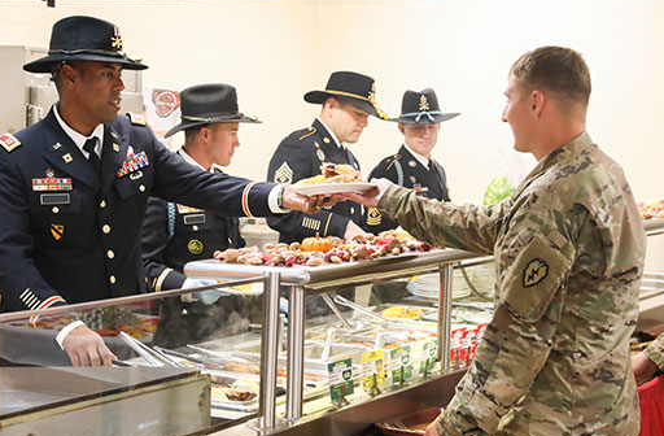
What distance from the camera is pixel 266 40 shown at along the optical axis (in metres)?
8.08

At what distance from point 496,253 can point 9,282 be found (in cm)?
123

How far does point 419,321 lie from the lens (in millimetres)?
2746

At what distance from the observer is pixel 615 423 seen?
207cm

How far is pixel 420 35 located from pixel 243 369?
21.7 feet

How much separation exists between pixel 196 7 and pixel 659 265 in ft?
14.3

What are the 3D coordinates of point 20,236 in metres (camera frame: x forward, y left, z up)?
(2.36, 0.83, -0.05)

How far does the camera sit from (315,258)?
2327 mm

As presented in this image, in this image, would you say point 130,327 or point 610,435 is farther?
point 610,435

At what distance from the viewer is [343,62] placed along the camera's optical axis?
8.71m

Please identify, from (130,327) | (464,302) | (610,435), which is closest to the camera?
(130,327)

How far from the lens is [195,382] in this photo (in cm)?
190

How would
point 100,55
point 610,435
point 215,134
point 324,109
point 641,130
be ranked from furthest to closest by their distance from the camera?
point 641,130, point 324,109, point 215,134, point 100,55, point 610,435

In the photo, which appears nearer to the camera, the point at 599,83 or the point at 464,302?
the point at 464,302

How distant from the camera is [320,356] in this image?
2428mm

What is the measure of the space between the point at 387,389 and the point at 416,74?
6.08 meters

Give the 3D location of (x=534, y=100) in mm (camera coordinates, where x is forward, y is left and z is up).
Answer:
(2113, -480, 278)

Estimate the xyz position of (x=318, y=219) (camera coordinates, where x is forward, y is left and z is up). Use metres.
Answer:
(3.75, 0.06, -0.01)

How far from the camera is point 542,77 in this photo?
209cm

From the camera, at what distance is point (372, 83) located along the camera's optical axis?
4.39 metres

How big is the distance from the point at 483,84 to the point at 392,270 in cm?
572

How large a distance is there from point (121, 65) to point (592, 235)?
1389 millimetres

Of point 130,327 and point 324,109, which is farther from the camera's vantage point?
point 324,109
